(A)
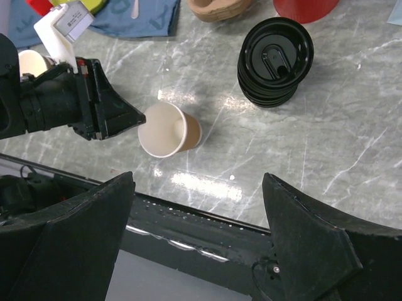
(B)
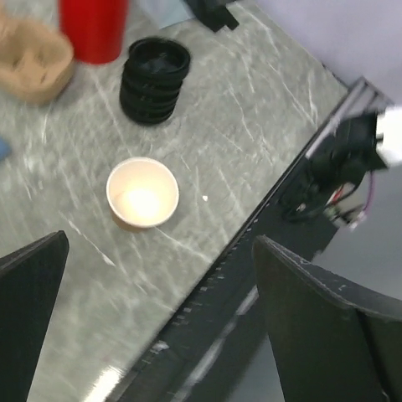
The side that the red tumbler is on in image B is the left.
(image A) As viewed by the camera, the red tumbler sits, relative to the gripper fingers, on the right.
